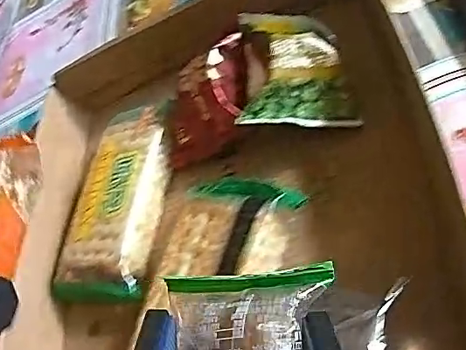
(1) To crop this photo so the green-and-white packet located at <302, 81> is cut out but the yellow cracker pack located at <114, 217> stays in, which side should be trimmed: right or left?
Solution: Right
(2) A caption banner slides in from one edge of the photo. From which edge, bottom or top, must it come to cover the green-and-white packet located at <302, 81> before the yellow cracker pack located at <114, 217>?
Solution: Top
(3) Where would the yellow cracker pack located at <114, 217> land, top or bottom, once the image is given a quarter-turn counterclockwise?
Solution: Bottom
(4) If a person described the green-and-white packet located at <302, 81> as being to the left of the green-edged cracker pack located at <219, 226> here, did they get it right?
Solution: No
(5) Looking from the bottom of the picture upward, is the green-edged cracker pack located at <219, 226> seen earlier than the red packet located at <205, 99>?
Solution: Yes
